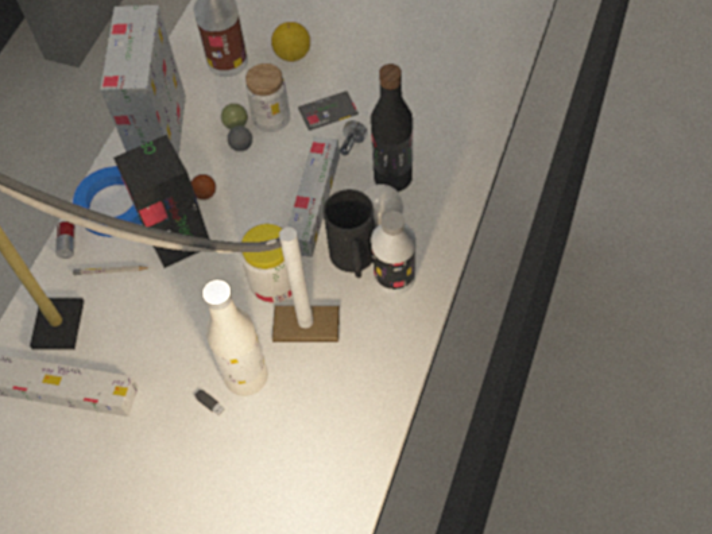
The camera is separated from the spot at pixel (111,124) by 263 centimeters.
The camera is separated from the card located at (328,111) by 154 centimeters.
The camera is separated from the bottle located at (233,343) by 117 centimeters.
The camera is separated from the box located at (314,192) by 141 centimeters.
The camera is separated from the mug located at (349,242) by 132 centimeters.
The camera is separated from the spot at pixel (131,38) by 138 centimeters.
The bottle located at (233,343) and the mug located at (349,242) sit about 24 centimeters from each other.
